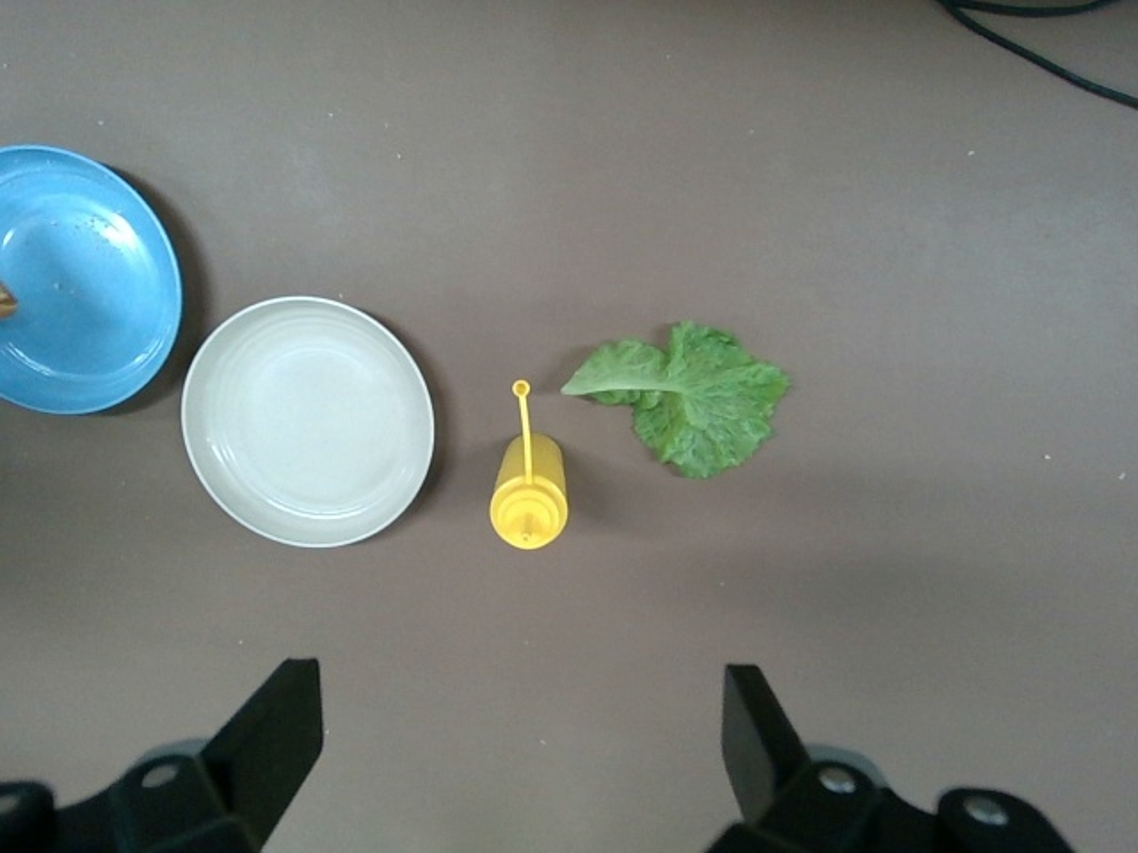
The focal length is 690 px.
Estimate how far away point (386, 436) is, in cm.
55.2
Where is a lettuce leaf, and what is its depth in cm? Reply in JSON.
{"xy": [701, 395], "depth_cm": 53.1}
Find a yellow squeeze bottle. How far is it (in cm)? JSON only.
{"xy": [527, 505], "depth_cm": 41.1}
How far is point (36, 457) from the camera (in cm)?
56.4
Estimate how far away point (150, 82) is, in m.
0.511
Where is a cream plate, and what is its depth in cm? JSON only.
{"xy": [306, 400], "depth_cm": 54.8}
